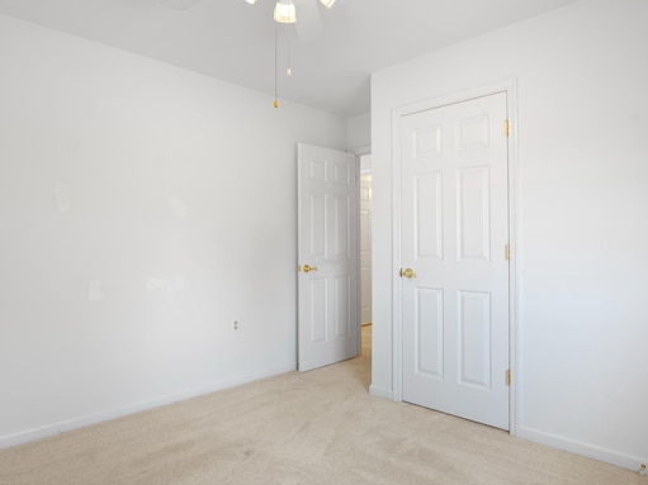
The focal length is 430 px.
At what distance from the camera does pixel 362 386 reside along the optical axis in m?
3.48

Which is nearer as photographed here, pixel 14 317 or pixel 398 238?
pixel 14 317

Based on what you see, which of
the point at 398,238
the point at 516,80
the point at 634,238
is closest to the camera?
the point at 634,238

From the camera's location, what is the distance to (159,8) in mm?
2423

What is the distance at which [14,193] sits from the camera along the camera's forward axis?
250 centimetres

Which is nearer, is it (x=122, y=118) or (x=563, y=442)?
(x=563, y=442)

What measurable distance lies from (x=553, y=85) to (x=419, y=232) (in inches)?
47.0

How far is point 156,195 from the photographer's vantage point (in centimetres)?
310

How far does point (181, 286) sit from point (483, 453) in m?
2.27

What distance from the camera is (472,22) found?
2.58 meters

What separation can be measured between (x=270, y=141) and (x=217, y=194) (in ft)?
2.45

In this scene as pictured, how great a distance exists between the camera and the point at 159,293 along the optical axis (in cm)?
309

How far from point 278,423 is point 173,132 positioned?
2176mm

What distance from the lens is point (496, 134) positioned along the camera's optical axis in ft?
8.80

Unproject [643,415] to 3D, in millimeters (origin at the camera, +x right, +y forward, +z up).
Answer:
(1613, 2174, -877)

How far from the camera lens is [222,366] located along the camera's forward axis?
3.46 meters

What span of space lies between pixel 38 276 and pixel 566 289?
306cm

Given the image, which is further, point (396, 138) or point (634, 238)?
point (396, 138)

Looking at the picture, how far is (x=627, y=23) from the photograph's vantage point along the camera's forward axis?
2.24 metres

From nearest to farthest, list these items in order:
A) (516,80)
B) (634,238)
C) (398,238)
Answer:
(634,238)
(516,80)
(398,238)

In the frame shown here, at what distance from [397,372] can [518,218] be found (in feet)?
4.56

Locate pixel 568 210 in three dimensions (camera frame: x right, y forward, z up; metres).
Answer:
(1.37, 2.41, 0.18)

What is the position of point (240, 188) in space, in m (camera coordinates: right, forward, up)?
(-0.70, 3.61, 0.45)
